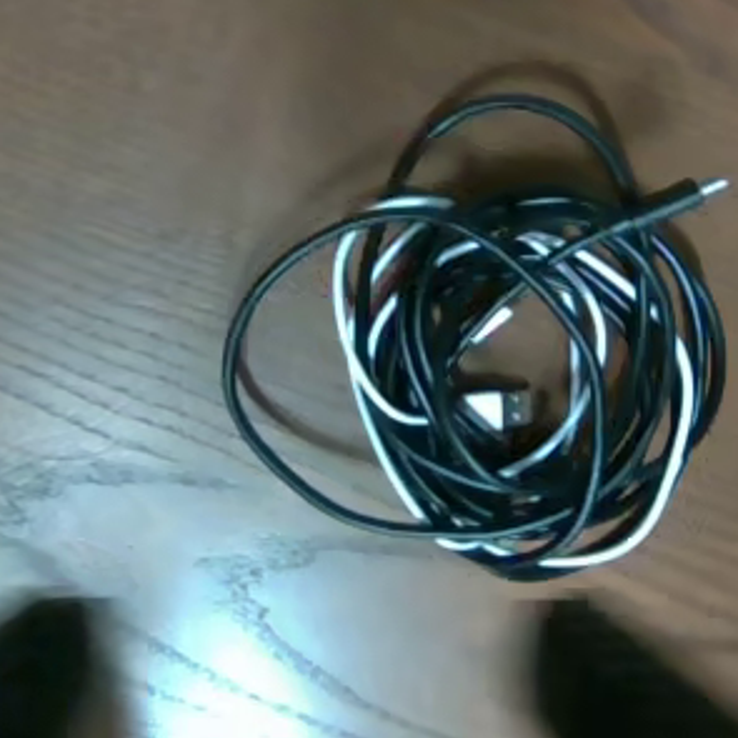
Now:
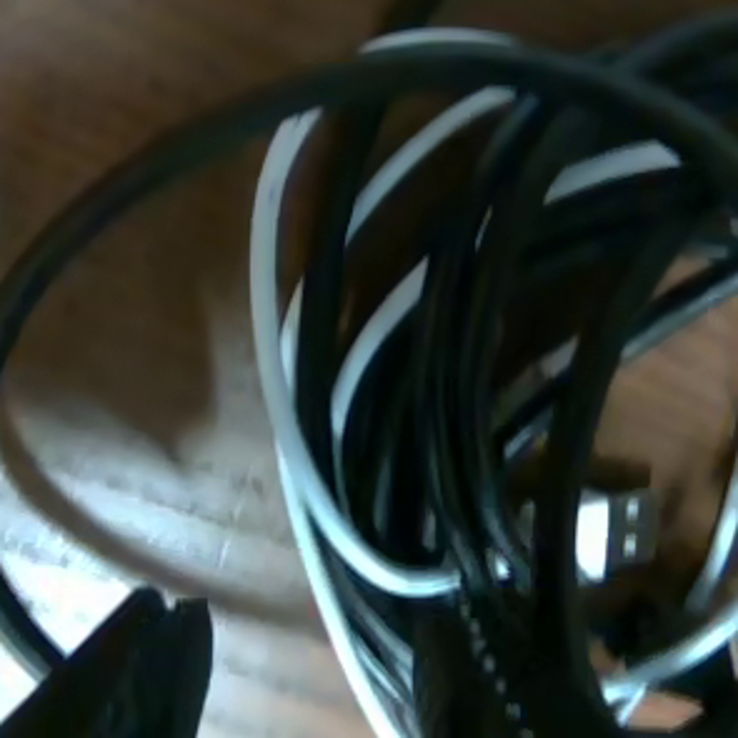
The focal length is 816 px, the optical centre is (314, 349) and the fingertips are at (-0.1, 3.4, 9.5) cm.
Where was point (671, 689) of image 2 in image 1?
[528, 473]
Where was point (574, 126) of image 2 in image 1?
[444, 234]
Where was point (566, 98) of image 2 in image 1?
[441, 224]
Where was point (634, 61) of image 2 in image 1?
[470, 208]
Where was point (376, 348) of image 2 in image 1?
[383, 325]
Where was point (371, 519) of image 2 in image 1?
[387, 393]
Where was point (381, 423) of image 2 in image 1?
[389, 354]
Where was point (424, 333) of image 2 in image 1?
[401, 319]
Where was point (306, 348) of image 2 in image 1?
[357, 326]
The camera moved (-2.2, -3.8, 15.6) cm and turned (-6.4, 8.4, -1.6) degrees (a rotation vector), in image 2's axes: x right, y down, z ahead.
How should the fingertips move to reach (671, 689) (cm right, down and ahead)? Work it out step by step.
In image 1: (528, 473)
Lens distortion: small
With the camera's turn undone = (528, 473) rotated by (6.4, -8.4, 1.6) degrees = (400, 383)
Disparity in y = 383 - 689 = -306 px
Pixels from centre = 383 - 349 = 34 px
Depth = (focal length * move down - pixels from centre * move ahead) / disparity = (816 * (-3.8) - 34 * 15.6) / (-306) = (-3100.8 - 530.4) / (-306) = -3631.2 / (-306) = 11.9 cm
Right of the camera = (x - centre x) * depth / focal length = (671 - 314) * 11.9 / 816 = 5.2 cm
Down from the camera = (y - centre y) * depth / focal length = (689 - 349) * 11.9 / 816 = 5.0 cm
From the fingertips = (right, down, depth) - fingertips = (5.2, 5.0, 11.9) - (-0.1, 3.4, 9.5) = (5.3, 1.6, 2.4) cm
If I closed now, would that point be between the fingertips? no
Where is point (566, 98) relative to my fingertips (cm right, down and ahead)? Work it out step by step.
In image 1: (441, 224)
Lens distortion: small
With the camera's turn undone = (441, 224) rotated by (6.4, -8.4, 1.6) degrees = (327, 133)
Disparity in x = 327 - 566 = -239 px
Pixels from centre = 327 - 314 = 13 px
Depth = (focal length * move right - pixels from centre * move ahead) / disparity = (816 * (-2.2) - 13 * 15.6) / (-239) = (-1795.2 - 202.8) / (-239) = -1998 / (-239) = 8.4 cm
Right of the camera = (x - centre x) * depth / focal length = (566 - 314) * 8.4 / 816 = 2.6 cm
Down from the camera = (y - centre y) * depth / focal length = (98 - 349) * 8.4 / 816 = -2.6 cm
From the fingertips = (right, down, depth) - fingertips = (2.6, -2.6, 8.4) - (-0.1, 3.4, 9.5) = (2.7, -6.0, -1.1) cm
If I closed now, would that point be between the fingertips? no
